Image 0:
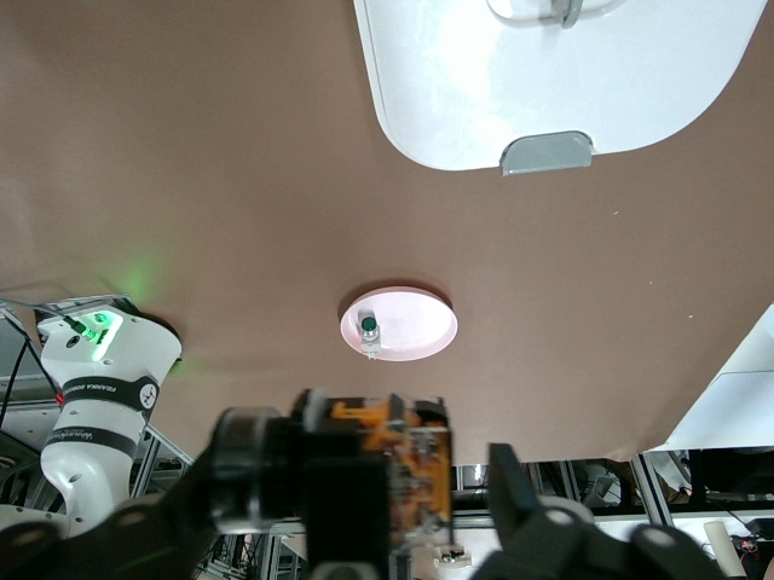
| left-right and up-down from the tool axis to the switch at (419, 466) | 0.018 m to the right, then 0.016 m up. |
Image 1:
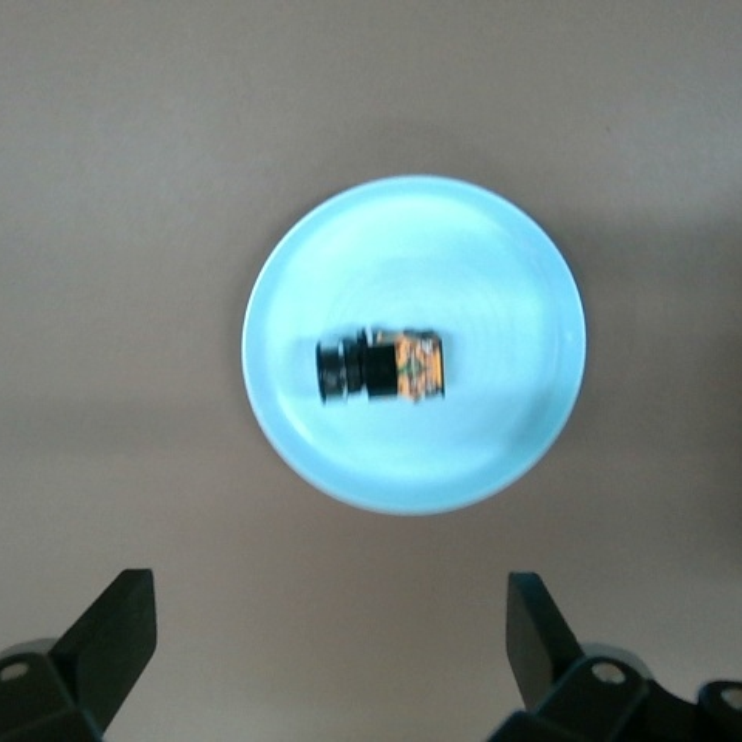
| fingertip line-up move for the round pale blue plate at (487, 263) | 0.075 m to the right, then 0.110 m up. |
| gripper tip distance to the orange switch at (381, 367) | 0.165 m. |
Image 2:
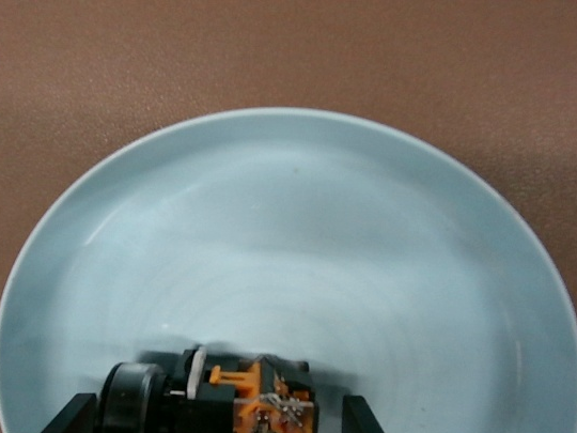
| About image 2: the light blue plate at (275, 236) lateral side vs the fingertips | Right. |
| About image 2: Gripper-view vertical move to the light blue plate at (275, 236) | Up. |
